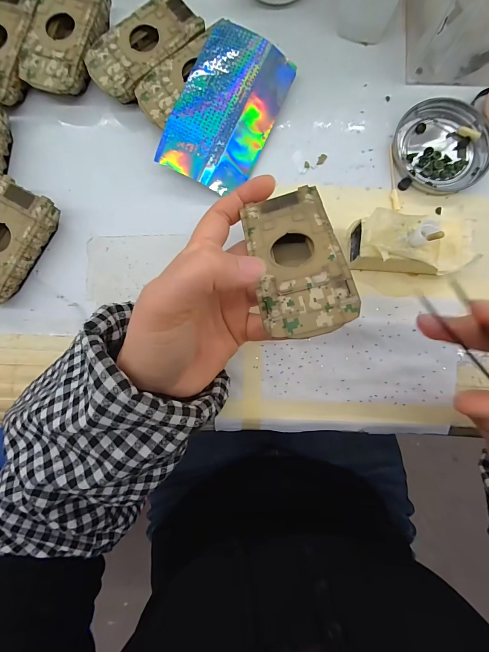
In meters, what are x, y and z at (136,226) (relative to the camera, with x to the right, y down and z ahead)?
(-0.093, -0.085, 0.256)

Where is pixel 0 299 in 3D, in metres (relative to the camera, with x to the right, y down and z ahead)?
(-0.192, -0.021, 0.234)

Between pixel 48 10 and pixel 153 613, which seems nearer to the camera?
pixel 153 613

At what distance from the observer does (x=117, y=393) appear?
0.471 feet

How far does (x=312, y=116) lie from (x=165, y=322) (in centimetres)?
23.9

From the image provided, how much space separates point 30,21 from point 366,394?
1.349ft

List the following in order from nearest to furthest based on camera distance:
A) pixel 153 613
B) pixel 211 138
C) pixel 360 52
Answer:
pixel 153 613
pixel 211 138
pixel 360 52

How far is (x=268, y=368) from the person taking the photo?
239 millimetres

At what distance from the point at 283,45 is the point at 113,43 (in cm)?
14.5

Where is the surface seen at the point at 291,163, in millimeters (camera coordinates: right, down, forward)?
(40, -139, 254)

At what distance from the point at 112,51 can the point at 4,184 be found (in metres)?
0.14

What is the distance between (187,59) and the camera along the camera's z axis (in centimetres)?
24.0

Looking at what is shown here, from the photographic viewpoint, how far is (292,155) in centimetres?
25.5

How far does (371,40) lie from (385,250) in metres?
0.20

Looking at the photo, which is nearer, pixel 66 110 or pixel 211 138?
pixel 211 138

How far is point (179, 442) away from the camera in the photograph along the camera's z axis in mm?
164

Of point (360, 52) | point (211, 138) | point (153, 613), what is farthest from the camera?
point (360, 52)

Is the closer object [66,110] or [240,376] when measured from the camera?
[240,376]

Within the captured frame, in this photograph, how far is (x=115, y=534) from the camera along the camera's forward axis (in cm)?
23.2

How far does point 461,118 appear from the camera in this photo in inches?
10.02

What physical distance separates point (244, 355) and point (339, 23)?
30.2 centimetres

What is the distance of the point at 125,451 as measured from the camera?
162 millimetres

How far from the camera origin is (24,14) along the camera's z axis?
246mm
